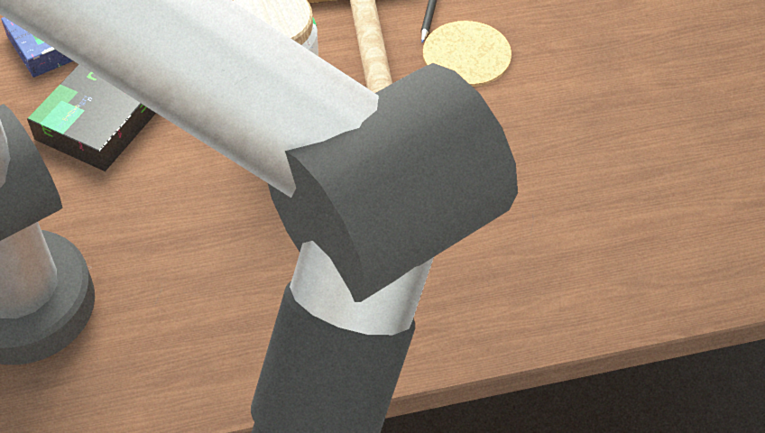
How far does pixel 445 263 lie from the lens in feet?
3.247

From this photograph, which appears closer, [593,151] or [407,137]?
[407,137]

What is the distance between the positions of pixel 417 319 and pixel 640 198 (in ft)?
0.784

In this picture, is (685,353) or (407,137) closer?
(407,137)

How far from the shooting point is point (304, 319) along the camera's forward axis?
1.913 feet

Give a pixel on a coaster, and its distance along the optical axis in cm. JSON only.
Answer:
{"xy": [469, 50], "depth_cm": 113.6}

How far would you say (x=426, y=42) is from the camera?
1142 mm

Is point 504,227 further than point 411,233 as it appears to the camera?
Yes

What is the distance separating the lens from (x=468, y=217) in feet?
1.865

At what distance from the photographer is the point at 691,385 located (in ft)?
6.040

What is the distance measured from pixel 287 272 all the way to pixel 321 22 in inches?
11.98

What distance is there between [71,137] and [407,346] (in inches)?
21.07

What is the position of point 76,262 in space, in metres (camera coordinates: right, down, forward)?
(-0.250, 0.038, 0.946)

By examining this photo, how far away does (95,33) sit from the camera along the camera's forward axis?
0.536m

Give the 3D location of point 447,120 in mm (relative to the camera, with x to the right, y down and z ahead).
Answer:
(31, -46, 556)

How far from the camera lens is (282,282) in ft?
3.206

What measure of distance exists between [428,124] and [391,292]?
8.7 cm

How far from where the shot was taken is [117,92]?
3.493ft
